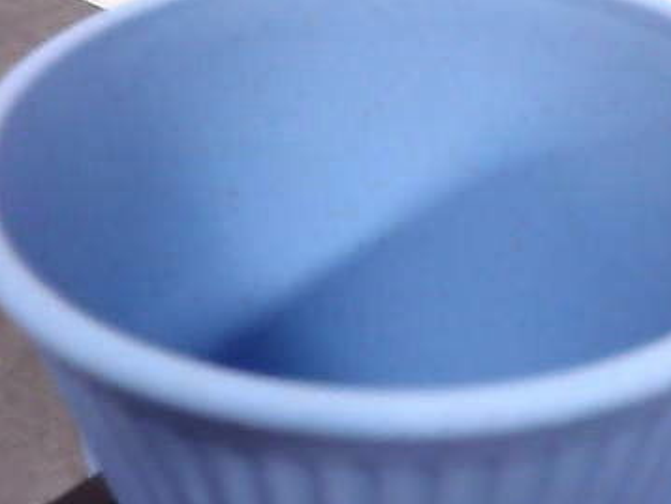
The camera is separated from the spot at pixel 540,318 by 119 millimeters.
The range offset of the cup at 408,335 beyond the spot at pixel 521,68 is 23 millimeters.
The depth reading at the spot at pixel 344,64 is 112 millimeters.
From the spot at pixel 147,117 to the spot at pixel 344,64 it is 26 millimeters.
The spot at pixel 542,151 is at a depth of 110 millimeters.
